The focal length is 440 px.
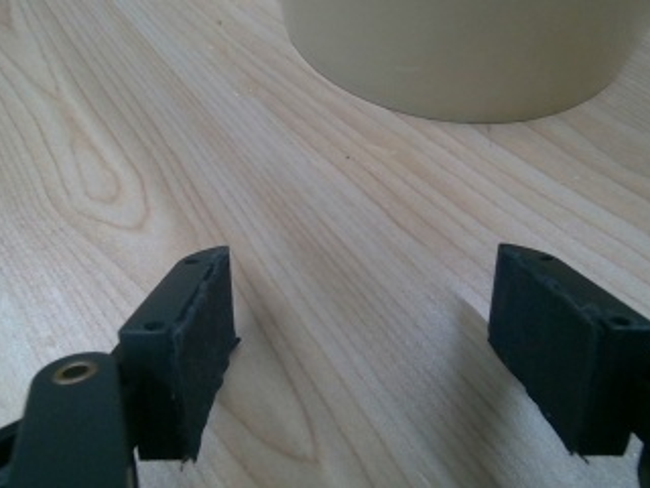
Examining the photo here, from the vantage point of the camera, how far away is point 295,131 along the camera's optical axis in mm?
141

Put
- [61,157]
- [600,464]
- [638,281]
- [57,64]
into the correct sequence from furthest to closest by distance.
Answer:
[57,64] > [61,157] > [638,281] > [600,464]

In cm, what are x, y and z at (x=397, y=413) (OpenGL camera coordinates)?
(1.6, -3.7, -9.7)

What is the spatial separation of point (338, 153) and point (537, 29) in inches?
2.49

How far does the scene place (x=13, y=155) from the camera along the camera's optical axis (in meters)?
0.14

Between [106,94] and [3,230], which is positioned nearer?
[3,230]

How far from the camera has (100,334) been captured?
4.20 inches

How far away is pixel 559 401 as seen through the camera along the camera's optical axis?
6.9 centimetres

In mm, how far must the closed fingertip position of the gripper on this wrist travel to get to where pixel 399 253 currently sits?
13

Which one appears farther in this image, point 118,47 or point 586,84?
point 118,47

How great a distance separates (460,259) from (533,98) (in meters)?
0.06

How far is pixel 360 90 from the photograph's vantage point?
146 millimetres

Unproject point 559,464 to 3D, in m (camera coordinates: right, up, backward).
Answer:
(0.049, -0.046, -0.092)

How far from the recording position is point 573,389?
0.07 m

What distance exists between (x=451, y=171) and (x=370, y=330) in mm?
56

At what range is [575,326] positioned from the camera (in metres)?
0.07

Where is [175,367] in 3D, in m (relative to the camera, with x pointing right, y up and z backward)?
(-0.020, -0.017, -0.060)

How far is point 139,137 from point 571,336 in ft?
0.43

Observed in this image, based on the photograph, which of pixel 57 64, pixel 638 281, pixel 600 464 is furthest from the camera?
pixel 57 64

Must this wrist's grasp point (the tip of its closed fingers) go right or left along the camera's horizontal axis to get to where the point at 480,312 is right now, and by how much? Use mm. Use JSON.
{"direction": "right", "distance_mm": 30}

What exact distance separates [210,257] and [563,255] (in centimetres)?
9.2

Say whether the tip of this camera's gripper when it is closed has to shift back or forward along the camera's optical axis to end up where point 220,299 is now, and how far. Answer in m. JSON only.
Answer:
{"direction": "back", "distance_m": 0.033}

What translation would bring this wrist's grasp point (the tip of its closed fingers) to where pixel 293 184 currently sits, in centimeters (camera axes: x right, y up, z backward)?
(-1.8, 2.4, -1.7)

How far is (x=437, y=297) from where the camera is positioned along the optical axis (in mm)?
111

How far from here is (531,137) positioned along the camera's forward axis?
0.14 meters

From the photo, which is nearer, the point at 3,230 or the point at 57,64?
the point at 3,230

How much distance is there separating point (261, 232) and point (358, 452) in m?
0.06
